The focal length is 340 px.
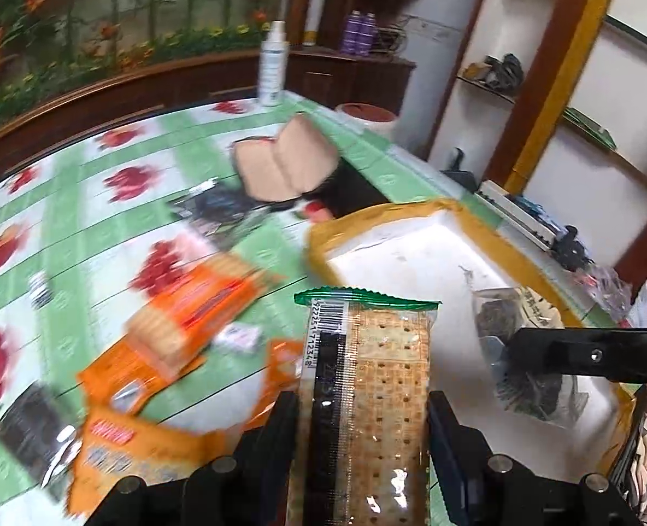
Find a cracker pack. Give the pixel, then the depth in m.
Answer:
[368, 425], 0.099 m

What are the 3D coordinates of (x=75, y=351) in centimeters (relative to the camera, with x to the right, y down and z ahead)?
(-20.7, 6.2, 21.3)

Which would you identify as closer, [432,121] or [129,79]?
[129,79]

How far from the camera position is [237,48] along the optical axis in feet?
3.78

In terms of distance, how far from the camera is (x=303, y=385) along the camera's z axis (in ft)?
0.35

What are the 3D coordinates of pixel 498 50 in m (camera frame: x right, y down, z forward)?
(0.666, -0.911, 1.041)

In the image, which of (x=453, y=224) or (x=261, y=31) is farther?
(x=261, y=31)

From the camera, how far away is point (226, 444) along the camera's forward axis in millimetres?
183

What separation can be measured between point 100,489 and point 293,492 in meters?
0.14

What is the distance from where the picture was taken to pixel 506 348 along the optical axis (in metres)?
0.12

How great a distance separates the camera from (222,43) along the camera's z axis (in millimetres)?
1099

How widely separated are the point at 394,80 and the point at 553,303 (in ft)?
5.06

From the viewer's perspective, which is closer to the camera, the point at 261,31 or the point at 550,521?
the point at 550,521

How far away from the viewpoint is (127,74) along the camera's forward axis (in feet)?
3.05

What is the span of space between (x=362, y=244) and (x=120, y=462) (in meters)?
0.27

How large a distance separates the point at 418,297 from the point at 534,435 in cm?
15.8

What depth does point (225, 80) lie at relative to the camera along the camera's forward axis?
1.17 metres

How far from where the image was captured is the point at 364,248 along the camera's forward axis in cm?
31.7
